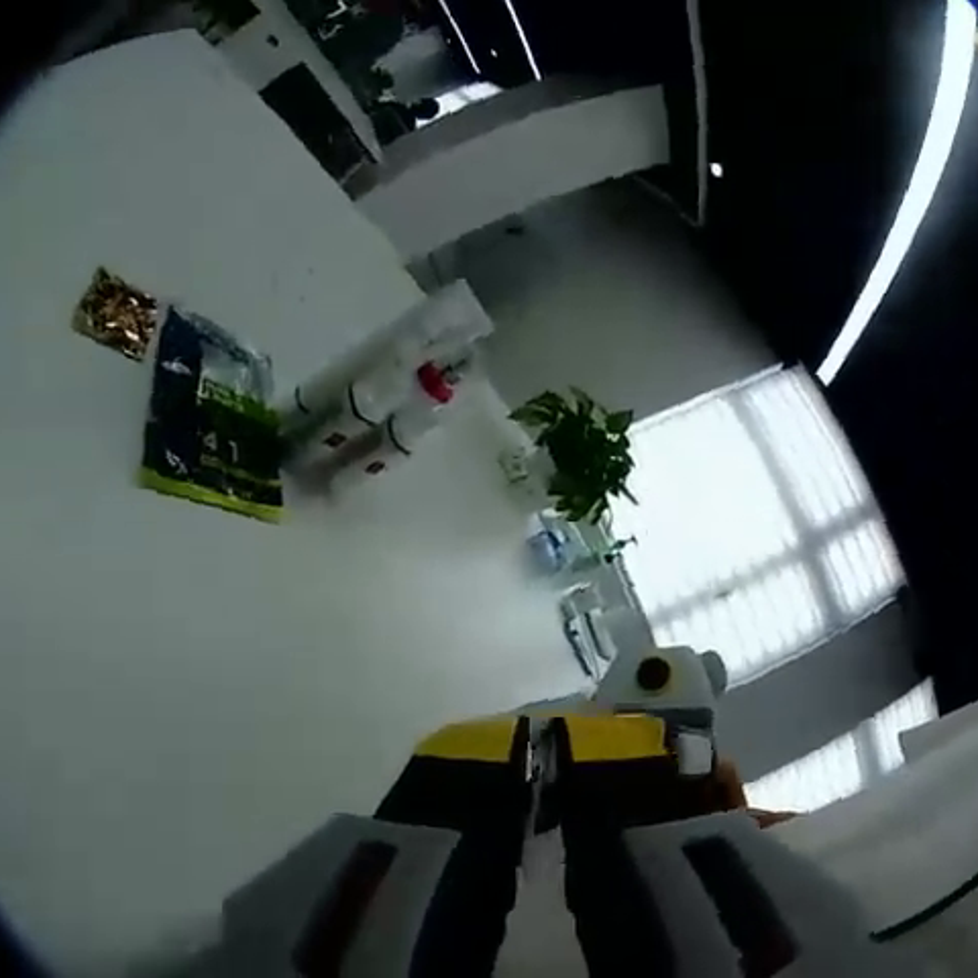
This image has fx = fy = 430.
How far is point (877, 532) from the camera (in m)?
2.135
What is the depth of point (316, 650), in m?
0.248
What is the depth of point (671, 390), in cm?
257.9
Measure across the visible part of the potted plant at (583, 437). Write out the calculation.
Physical size ≈ 33.2 cm
Edges: (563, 394), (611, 498)
Size in pixels = √((611 - 563)² + (498 - 394)²) = 115 px
